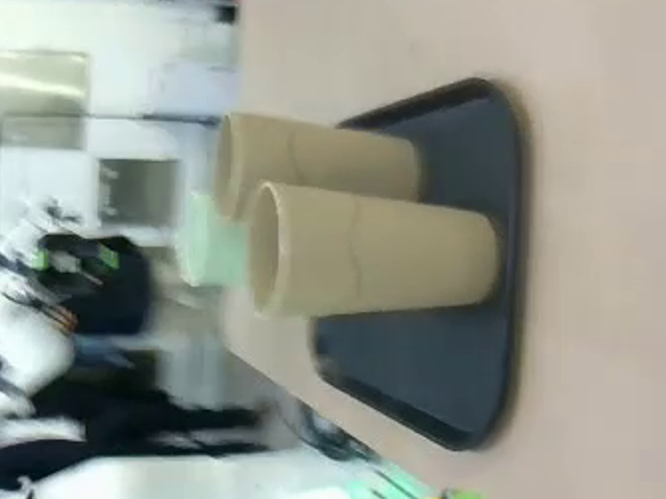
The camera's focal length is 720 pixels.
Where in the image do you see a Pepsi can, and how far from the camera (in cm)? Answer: I can't find the Pepsi can in this picture.
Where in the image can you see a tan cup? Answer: (370, 253)
